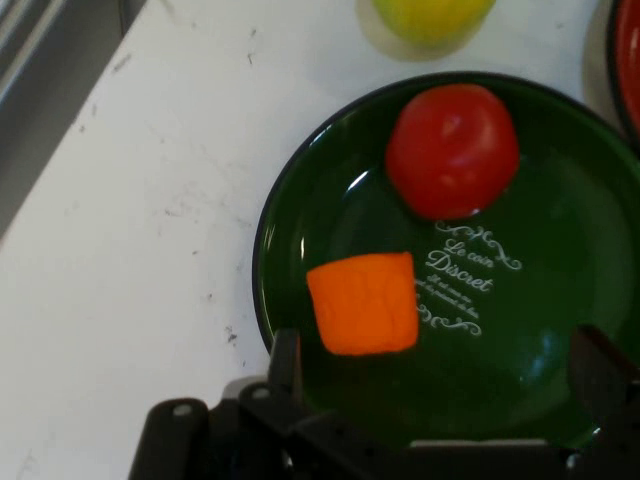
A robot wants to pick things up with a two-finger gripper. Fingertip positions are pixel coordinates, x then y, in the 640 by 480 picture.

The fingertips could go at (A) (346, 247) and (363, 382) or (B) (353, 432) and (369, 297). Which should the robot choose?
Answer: A

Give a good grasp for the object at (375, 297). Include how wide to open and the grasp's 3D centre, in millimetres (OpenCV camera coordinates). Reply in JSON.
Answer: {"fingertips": [[302, 323], [439, 299]], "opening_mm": 76, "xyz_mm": [26, 39, 330]}

